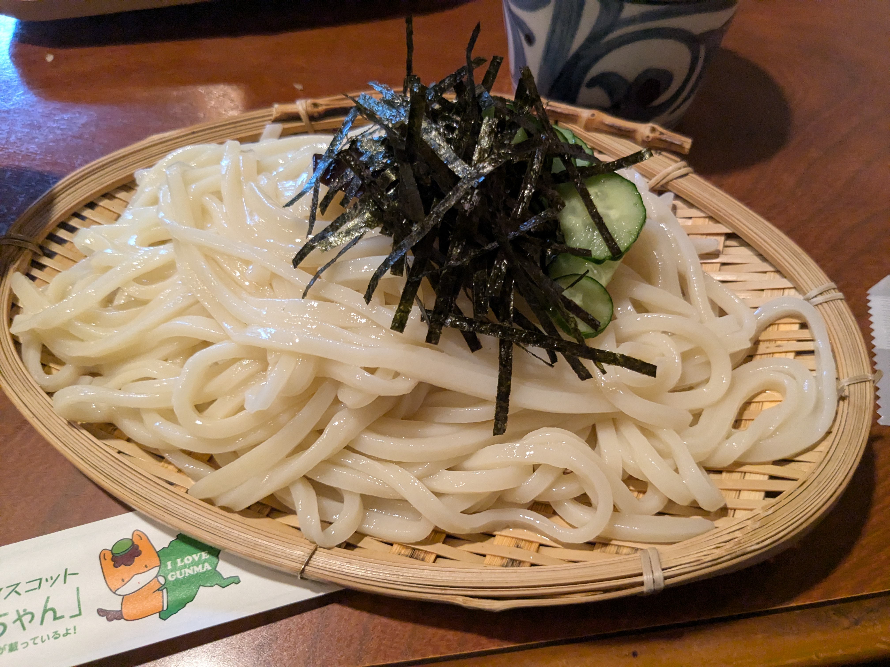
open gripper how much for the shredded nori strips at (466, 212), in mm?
99 mm
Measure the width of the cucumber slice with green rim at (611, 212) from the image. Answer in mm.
Probably around 25 mm.
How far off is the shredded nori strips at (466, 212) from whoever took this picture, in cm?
Somewhere near 15.9 cm.
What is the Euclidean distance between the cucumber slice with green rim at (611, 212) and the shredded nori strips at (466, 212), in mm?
approx 46 mm
